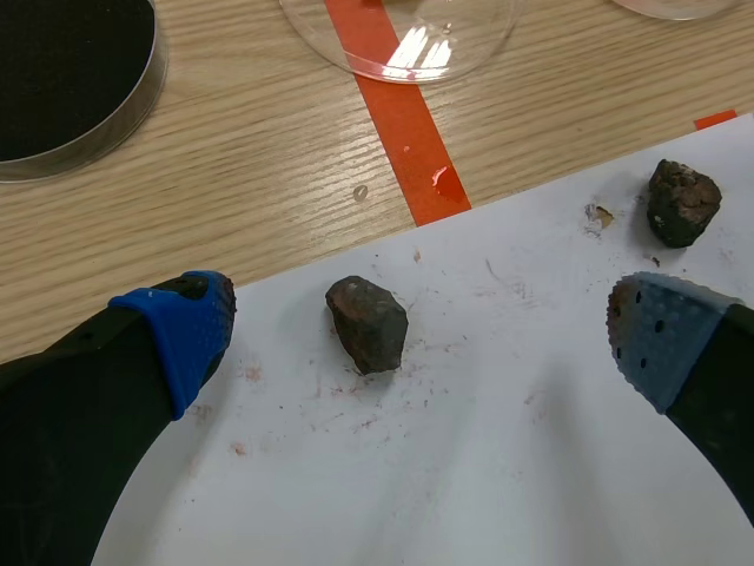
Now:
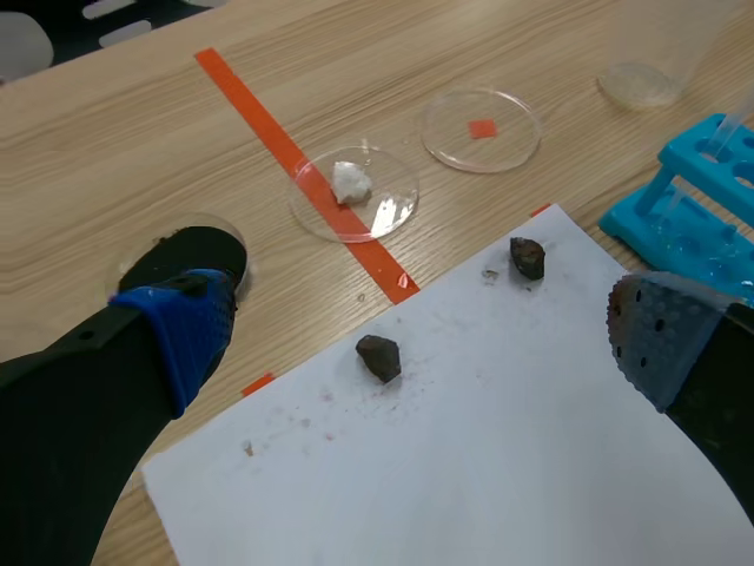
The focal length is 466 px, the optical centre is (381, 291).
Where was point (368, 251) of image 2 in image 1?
[394, 105]
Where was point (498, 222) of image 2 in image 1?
[639, 119]
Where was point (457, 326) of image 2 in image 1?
[518, 296]
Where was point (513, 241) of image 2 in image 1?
[669, 168]
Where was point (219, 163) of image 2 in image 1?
out of view
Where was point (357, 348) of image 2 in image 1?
[330, 299]
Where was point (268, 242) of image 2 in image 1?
[211, 29]
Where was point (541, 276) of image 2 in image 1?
[686, 245]
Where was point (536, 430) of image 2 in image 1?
[597, 521]
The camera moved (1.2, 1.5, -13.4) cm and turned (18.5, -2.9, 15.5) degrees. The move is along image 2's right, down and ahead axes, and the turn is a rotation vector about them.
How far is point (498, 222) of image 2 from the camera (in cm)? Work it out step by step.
Same point in image 1: (639, 119)
Lens distortion: small
With the camera's turn undone = (639, 119) rotated by (-18.5, 2.9, -15.5) degrees = (614, 212)
Parallax in x = 614 - 498 = 116 px
Pixels from centre = 614 - 381 = 233 px
Depth = (focal length × move right - pixels from centre × move ahead) / parallax = (466 × 1.2 - 233 × (-13.4)) / 116 = (559.2 - (-3122.2)) / 116 = 3681.4 / 116 = 31.7 cm
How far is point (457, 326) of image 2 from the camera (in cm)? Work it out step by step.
Same point in image 1: (518, 296)
Lens distortion: small
With the camera's turn undone = (518, 296) rotated by (-18.5, 2.9, -15.5) degrees = (568, 408)
Parallax in x = 568 - 457 = 111 px
Pixels from centre = 568 - 381 = 187 px
Depth = (focal length × move right - pixels from centre × move ahead) / parallax = (466 × 1.2 - 187 × (-13.4)) / 111 = (559.2 - (-2505.8)) / 111 = 3065 / 111 = 27.6 cm
